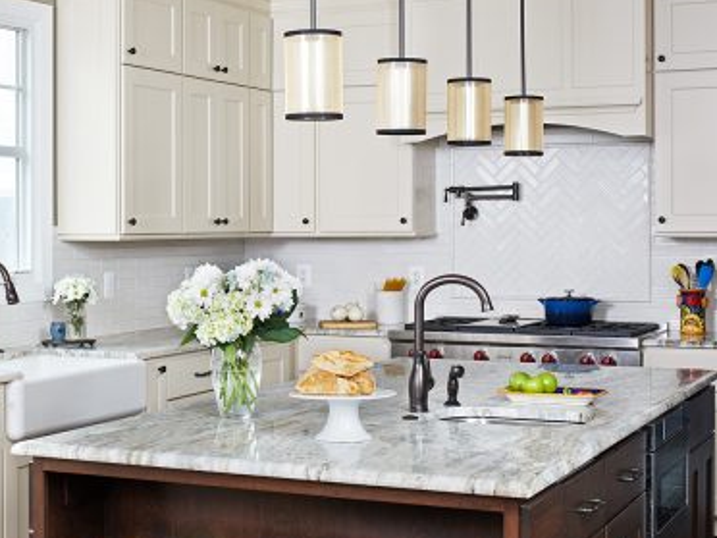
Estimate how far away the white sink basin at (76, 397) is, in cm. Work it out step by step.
Opposite edges: (4, 402), (147, 370)
True span: about 39.5 cm
Span in pixels = sqrt((147 - 4)^2 + (402 - 370)^2) = 147 px
Focal length: about 1400 px
Depth = focal length * true span / span in pixels = 1400 * 39.5 / 147 = 376.2 cm
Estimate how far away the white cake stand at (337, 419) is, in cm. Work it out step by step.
Opposite edges: (289, 395), (394, 392)
True span: about 25.2 cm
Span in pixels = sqrt((394 - 289)^2 + (395 - 392)^2) = 105 px
Depth = focal length * true span / span in pixels = 1400 * 25.2 / 105 = 336.0 cm
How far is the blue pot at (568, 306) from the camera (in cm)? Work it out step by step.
Opposite edges: (539, 302), (598, 302)
True span: about 28.2 cm
Span in pixels = 598 - 539 = 59 px
Depth = focal length * true span / span in pixels = 1400 * 28.2 / 59 = 669.2 cm
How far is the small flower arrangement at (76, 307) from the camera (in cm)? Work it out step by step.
Opposite edges: (74, 274), (74, 341)
True span: about 28.1 cm
Span in pixels = 341 - 274 = 67 px
Depth = focal length * true span / span in pixels = 1400 * 28.1 / 67 = 587.2 cm
